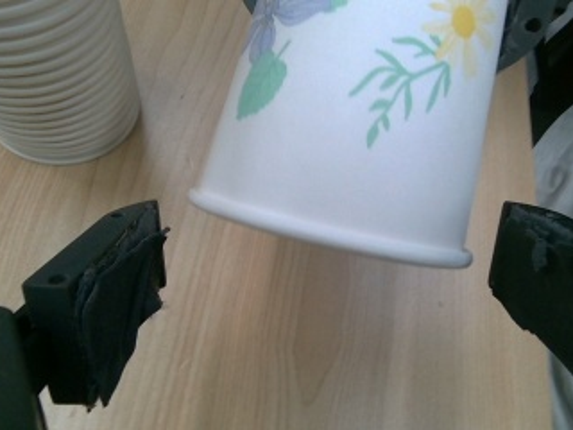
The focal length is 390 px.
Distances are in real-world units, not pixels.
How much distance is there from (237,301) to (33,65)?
12.2 centimetres

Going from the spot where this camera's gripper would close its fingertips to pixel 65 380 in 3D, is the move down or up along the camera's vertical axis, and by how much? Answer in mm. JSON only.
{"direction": "down", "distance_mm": 20}

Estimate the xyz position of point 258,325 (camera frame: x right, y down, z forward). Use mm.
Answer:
(-13, 51, 180)

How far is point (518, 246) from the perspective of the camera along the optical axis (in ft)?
0.259

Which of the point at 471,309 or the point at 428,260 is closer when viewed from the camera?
the point at 428,260

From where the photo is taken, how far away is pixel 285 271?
0.628 ft

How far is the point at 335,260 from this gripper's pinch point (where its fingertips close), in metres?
0.088

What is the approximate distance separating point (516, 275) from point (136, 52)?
21.7 cm

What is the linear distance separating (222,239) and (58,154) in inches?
3.37

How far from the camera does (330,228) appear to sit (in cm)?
6.6

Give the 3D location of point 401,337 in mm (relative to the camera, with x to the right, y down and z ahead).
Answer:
(57, 61, 192)

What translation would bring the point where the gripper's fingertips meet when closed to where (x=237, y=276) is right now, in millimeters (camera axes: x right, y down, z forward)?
(-34, 22, 73)

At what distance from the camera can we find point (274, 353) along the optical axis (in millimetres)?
177

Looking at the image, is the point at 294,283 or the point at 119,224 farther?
the point at 294,283

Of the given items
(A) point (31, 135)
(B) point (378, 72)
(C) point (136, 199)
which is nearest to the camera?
(B) point (378, 72)

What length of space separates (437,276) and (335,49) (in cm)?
17.0

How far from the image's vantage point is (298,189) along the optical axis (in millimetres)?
67

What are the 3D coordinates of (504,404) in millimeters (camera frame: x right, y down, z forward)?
(108, 94, 190)

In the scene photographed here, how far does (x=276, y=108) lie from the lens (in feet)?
0.227

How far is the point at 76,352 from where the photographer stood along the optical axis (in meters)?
0.062

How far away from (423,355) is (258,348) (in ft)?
0.268

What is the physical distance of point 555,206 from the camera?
27.1 centimetres

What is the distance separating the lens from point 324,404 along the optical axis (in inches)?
6.86

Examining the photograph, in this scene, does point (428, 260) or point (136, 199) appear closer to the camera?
point (428, 260)

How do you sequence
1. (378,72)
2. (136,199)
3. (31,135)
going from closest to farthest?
1. (378,72)
2. (31,135)
3. (136,199)

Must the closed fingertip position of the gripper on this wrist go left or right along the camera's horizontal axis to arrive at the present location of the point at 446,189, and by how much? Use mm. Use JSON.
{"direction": "right", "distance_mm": 19}
